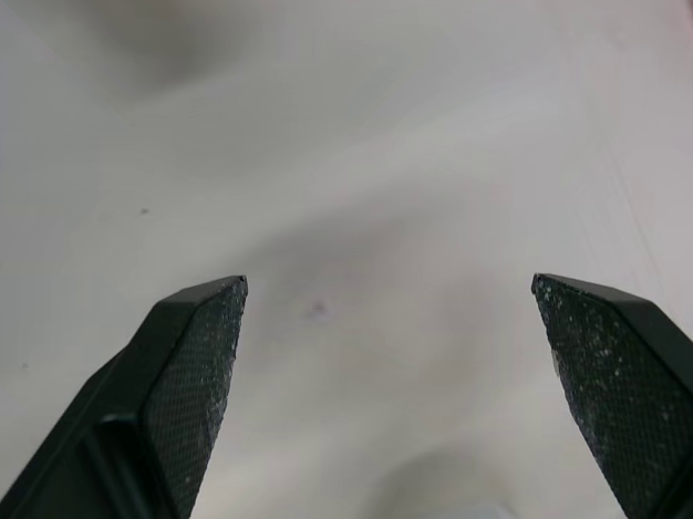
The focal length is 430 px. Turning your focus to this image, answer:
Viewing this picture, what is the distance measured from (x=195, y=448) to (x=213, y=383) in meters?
0.012

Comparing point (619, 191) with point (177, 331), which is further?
point (619, 191)

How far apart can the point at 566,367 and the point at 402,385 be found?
67mm

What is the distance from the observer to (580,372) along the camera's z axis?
0.082 meters

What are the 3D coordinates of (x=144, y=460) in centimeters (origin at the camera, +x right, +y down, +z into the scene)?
(-2.7, 2.7, 5.9)

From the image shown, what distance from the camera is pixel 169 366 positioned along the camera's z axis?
63 millimetres

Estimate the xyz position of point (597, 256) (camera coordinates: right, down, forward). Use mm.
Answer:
(96, -1, 164)

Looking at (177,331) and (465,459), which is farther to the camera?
(465,459)

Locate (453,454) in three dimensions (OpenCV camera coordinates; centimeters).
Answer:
(3.5, 6.4, 14.2)

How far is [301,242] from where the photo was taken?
0.500 feet

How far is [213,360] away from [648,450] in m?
0.072

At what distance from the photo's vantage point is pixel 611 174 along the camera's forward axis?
0.565 feet

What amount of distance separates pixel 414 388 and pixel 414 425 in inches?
0.47

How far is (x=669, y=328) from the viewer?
68mm

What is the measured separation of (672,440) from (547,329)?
39 millimetres

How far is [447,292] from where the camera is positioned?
15.0 cm

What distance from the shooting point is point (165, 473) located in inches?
2.41

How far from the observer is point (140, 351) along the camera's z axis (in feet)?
0.210

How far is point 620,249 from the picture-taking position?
16.7 cm

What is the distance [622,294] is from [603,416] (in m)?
0.022
